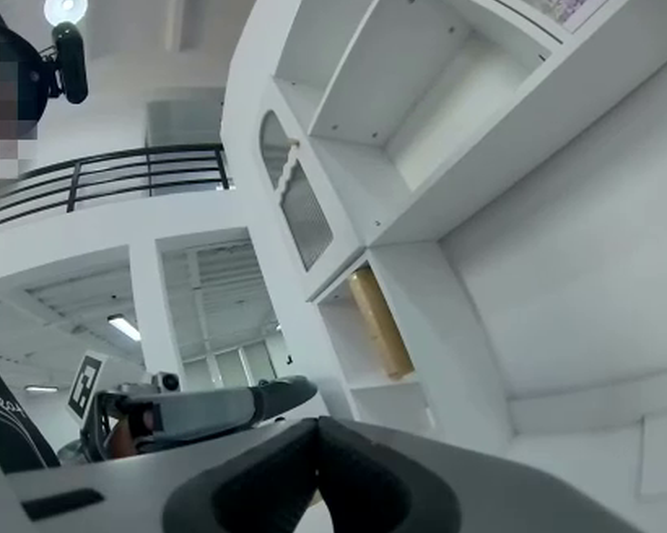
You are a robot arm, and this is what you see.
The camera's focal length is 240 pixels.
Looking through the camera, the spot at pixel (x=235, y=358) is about 4237 millimeters away.
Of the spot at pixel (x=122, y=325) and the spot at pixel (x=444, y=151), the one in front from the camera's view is the spot at pixel (x=444, y=151).
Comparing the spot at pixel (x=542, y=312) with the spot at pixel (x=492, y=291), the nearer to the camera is the spot at pixel (x=542, y=312).
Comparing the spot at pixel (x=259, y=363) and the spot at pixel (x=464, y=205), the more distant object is the spot at pixel (x=259, y=363).
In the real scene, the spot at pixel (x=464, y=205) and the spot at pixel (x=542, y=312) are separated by 261 millimeters, point to point.
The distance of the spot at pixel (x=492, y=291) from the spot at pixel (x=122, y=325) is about 3578 millimeters.
